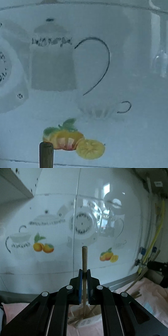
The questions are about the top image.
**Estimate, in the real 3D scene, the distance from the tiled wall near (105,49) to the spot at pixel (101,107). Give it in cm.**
8.4 cm

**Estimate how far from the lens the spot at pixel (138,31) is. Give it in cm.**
25.4 cm

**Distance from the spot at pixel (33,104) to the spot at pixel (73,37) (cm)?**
11.4 cm

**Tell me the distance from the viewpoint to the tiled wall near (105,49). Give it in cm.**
26.0 cm

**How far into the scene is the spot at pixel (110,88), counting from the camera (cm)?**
27.0 cm

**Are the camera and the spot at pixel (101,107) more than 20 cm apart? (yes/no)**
Yes

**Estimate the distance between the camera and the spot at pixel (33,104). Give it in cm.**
27.5 cm

